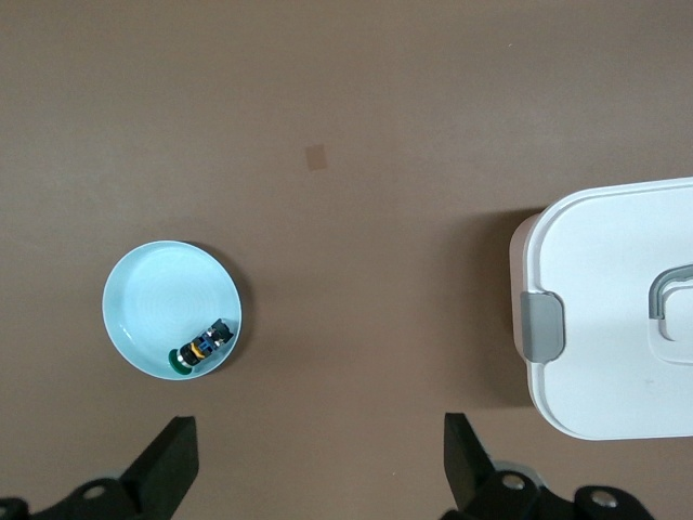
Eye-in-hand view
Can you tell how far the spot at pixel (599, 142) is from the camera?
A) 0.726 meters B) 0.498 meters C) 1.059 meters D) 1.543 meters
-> B
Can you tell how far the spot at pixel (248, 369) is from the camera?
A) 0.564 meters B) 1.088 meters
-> A
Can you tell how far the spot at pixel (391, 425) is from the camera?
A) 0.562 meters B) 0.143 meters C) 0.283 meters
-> A
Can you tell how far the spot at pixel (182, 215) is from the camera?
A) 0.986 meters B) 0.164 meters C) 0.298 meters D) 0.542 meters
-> D
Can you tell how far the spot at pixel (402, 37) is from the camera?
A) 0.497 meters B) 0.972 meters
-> A
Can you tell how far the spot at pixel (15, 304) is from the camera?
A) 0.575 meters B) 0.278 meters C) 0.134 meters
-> A
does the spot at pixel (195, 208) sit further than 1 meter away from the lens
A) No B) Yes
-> A
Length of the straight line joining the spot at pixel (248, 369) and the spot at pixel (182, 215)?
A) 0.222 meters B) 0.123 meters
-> A
